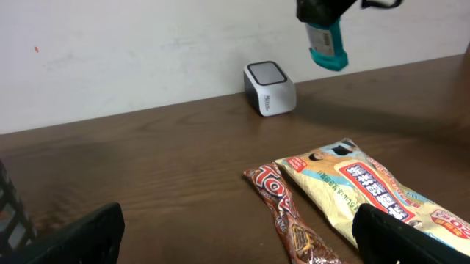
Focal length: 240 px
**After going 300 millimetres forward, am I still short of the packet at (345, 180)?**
No.

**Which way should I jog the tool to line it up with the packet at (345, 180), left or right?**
Right.

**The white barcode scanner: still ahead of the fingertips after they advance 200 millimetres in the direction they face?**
Yes.

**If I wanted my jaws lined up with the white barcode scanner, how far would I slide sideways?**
68 millimetres right.

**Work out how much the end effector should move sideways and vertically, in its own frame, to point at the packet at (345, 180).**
130 millimetres right, 104 millimetres down.

